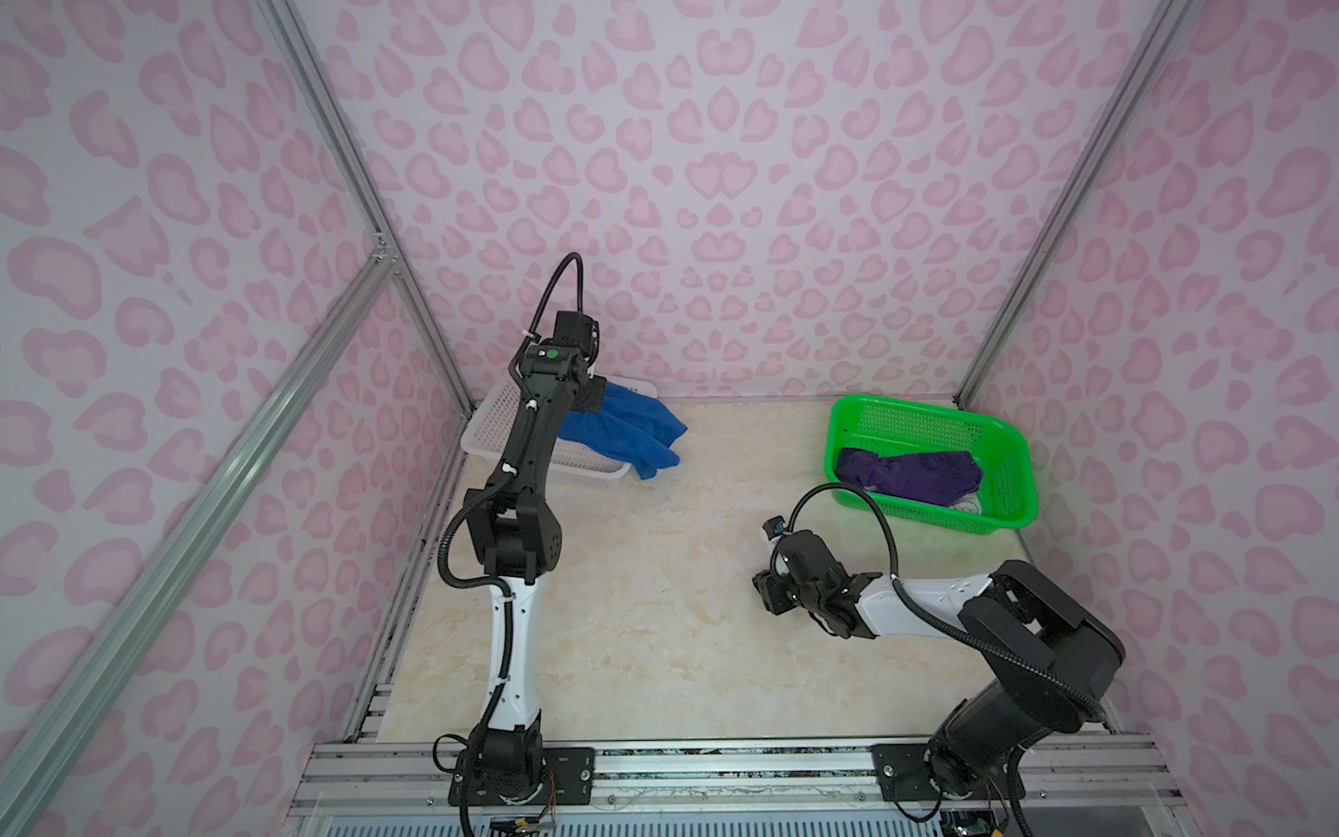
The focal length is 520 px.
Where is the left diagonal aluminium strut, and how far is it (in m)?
(370, 275), 0.881 m
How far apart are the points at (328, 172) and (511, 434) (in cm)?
55.4
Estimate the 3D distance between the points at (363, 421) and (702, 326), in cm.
66.5
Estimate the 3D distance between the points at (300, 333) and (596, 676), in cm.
69.0
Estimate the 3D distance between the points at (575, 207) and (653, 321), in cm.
27.2
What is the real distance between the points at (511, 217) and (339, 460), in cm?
50.7
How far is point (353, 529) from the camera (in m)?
0.89
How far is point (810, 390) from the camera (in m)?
1.25
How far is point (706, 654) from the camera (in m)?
0.86
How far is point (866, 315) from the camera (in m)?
1.09
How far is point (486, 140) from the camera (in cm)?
84.2
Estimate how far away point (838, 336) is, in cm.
114.0
